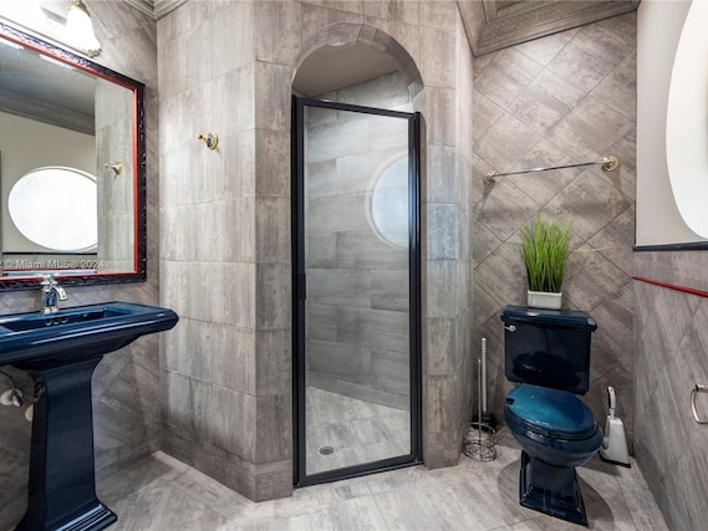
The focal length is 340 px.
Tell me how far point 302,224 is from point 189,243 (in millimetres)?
684

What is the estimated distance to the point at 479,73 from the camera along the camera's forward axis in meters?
2.47

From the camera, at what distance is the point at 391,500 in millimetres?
1695

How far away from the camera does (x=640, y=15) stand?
205 centimetres

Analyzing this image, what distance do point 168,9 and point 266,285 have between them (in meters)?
1.74

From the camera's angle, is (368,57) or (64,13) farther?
(368,57)

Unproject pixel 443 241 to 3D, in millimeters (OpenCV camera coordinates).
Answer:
(502, -134, 1949)

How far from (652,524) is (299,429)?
1.67 metres

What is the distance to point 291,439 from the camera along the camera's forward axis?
5.59ft

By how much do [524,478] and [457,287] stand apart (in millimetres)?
1045

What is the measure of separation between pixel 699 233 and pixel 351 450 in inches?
76.4

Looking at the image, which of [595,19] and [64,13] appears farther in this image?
[595,19]

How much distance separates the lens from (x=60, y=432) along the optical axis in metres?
1.42

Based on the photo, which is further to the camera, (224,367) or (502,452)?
(502,452)

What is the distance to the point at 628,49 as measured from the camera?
2.12 m

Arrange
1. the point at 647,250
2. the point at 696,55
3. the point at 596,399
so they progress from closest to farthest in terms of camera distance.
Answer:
the point at 696,55, the point at 647,250, the point at 596,399

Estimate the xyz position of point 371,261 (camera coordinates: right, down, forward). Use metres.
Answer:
(0.11, -0.03, 2.28)

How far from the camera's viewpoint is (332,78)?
2.54 m

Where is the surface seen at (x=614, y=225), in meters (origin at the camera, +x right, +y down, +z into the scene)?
(1.59, -0.25, 2.16)

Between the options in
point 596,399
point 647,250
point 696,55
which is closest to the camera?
point 696,55

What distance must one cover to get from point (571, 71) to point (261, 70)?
1.96 metres

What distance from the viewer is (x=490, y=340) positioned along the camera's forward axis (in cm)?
246

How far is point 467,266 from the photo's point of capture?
2232mm
